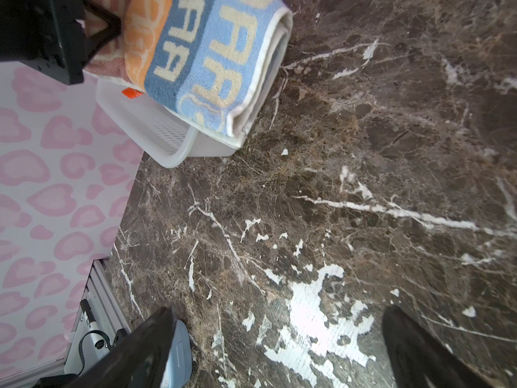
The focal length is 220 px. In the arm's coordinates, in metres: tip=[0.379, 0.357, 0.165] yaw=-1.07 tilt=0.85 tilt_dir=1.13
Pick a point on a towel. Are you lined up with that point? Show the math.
Towel: at (204, 50)
Going straight down, the gripper lands at: (358, 272)
Gap right in the image ≈ -0.102 m
Gap up in the image ≈ 0.199 m
Image right, in the arm's axes = (cos(yaw), sin(yaw)) = (cos(-1.07), sin(-1.07)) = (0.480, -0.877)
Image up, in the arm's axes = (-sin(yaw), cos(yaw)) = (0.877, 0.480)
Move = gap right × image right + gap up × image up = -0.102 × (0.480, -0.877) + 0.199 × (0.877, 0.480) = (0.126, 0.185) m
New position = tip + move = (0.379, 0.357) + (0.126, 0.185) = (0.505, 0.542) m
Distance to move = √(0.126² + 0.185²) = 0.224 m
Lined up (within 0.02 m)? 0.224 ≥ 0.02, so no
